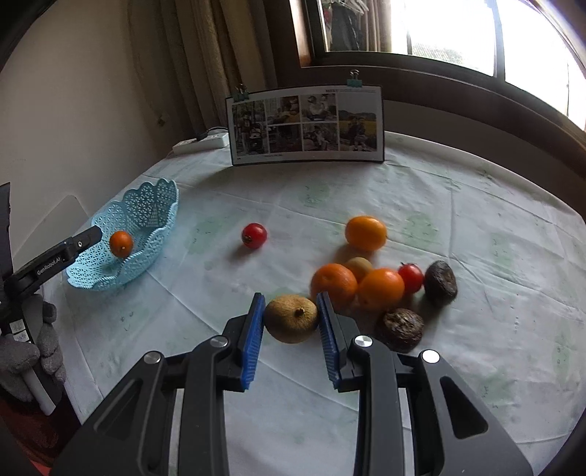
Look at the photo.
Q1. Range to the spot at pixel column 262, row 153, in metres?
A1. about 0.404 meters

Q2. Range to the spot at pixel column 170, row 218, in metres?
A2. about 0.235 meters

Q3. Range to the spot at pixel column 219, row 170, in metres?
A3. about 0.425 meters

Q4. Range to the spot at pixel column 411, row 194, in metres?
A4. about 0.285 meters

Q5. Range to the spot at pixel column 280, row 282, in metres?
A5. about 0.214 meters

